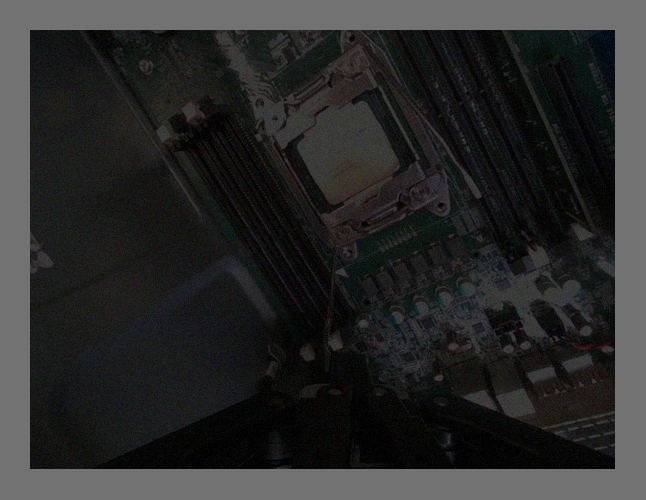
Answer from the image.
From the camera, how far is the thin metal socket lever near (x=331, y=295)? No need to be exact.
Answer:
The camera is separated from the thin metal socket lever near (x=331, y=295) by 208 mm.
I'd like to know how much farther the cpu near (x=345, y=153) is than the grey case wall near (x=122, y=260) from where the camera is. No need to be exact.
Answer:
The depth of the cpu near (x=345, y=153) exceeds that of the grey case wall near (x=122, y=260) by 27 mm.
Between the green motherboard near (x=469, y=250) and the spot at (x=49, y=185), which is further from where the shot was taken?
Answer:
Of the spot at (x=49, y=185) and the green motherboard near (x=469, y=250), the one with the larger depth is the green motherboard near (x=469, y=250).
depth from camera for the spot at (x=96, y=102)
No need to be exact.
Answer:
The range from the camera to the spot at (x=96, y=102) is 182 mm.
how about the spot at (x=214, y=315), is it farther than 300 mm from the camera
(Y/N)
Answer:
N
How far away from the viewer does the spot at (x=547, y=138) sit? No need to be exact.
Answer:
The range from the camera to the spot at (x=547, y=138) is 143 mm.
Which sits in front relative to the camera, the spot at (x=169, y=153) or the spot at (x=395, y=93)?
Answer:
Checking the spot at (x=169, y=153) against the spot at (x=395, y=93), the one with less depth is the spot at (x=395, y=93).
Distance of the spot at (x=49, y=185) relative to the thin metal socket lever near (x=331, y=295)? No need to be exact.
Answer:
The real-world distance between the thin metal socket lever near (x=331, y=295) and the spot at (x=49, y=185) is approximately 141 mm.
